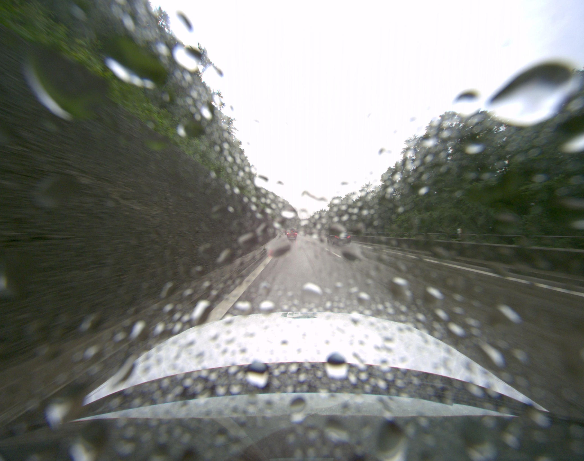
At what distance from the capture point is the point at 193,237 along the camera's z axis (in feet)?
22.5

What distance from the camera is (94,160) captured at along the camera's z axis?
13.1 feet

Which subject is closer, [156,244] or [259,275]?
[156,244]

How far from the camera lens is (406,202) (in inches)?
1409

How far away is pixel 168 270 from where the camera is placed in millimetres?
5137

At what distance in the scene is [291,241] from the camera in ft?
120

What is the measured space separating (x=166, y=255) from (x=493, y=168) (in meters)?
34.5

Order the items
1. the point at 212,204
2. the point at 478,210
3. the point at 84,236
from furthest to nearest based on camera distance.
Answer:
the point at 478,210 → the point at 212,204 → the point at 84,236

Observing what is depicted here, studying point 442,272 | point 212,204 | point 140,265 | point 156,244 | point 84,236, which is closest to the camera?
point 84,236

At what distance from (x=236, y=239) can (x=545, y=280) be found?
11.6 metres

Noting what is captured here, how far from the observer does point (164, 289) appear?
4.75 metres

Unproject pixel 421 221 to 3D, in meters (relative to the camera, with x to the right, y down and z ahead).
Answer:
(13.08, -0.81, 22.76)

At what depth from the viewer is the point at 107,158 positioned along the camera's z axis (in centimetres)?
424

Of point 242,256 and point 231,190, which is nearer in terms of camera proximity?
point 242,256

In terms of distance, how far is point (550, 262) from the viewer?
273 inches

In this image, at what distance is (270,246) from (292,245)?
16728mm

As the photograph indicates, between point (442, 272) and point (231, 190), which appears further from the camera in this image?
point (231, 190)

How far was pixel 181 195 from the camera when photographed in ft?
22.3

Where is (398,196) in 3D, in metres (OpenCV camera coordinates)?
(21.48, -6.88, 46.08)

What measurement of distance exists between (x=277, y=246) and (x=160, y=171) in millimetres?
15001

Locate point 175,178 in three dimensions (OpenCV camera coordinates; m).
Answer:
(-3.81, -1.58, 6.90)

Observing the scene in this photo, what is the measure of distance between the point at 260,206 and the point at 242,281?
2329cm

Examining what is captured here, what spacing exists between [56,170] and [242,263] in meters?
6.70
